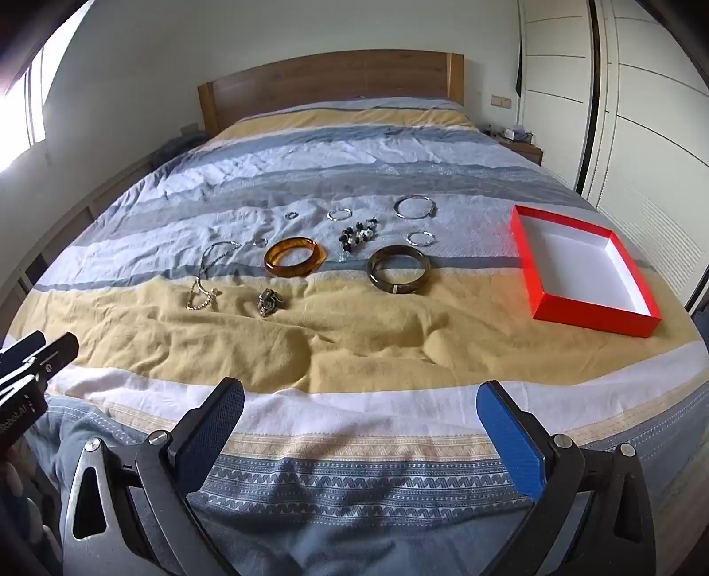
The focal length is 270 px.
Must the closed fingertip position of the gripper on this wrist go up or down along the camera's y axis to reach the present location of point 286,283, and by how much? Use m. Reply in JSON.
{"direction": "up", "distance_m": 0.058}

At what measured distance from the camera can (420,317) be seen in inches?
10.26

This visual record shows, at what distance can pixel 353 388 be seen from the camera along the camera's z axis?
21.6cm

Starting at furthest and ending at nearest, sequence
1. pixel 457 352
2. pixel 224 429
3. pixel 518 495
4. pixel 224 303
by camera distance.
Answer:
pixel 224 303, pixel 457 352, pixel 518 495, pixel 224 429

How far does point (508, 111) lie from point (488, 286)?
81.07 inches

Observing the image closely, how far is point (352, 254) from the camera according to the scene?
348mm

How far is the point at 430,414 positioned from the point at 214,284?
29.6 cm

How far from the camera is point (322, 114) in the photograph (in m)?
1.203

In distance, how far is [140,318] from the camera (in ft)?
0.907

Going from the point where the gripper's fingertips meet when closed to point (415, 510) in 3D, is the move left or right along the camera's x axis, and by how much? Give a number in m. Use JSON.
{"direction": "right", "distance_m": 0.034}

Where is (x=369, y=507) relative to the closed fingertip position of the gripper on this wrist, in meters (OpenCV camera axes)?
(0.005, 0.098, 0.013)

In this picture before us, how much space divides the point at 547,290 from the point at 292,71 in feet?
6.300

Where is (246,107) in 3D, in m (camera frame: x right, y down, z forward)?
(-0.795, -1.345, 1.421)

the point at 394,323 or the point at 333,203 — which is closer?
the point at 394,323

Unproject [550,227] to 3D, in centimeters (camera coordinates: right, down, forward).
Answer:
(30.6, -11.9, 35.3)

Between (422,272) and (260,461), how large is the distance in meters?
0.256

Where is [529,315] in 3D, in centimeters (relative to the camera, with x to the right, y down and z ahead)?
(18.3, 1.5, 25.7)

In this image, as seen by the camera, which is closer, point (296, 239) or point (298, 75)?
point (296, 239)

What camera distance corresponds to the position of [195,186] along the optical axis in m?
0.672

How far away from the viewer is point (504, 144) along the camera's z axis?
1.343 metres

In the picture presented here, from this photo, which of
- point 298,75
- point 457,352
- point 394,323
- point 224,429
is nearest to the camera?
point 224,429

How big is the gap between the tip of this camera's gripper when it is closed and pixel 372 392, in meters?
0.091

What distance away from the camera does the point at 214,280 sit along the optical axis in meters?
0.327

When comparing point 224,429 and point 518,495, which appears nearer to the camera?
point 224,429

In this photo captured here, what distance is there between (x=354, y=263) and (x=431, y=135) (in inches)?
35.99

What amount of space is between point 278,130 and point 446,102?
99.3 cm

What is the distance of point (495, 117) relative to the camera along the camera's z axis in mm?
1503
